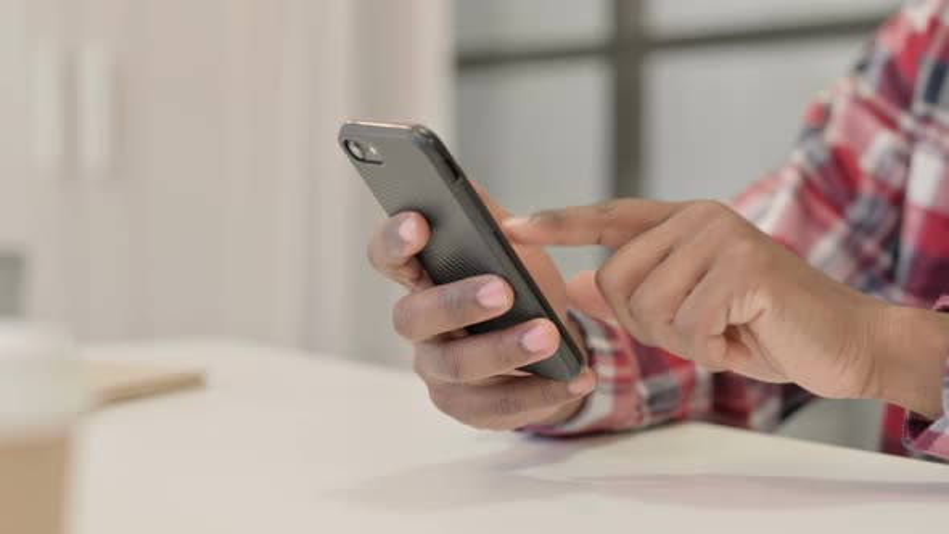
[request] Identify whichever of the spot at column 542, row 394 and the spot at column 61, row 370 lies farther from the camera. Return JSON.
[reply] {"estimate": "spot at column 542, row 394"}
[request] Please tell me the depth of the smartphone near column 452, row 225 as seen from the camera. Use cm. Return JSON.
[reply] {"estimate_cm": 70.3}
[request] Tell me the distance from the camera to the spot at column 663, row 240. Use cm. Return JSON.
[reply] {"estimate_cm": 73.0}
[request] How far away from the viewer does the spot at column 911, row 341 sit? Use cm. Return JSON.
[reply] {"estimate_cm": 76.0}
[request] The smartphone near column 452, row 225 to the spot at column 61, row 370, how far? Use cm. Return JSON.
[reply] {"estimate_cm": 25.3}
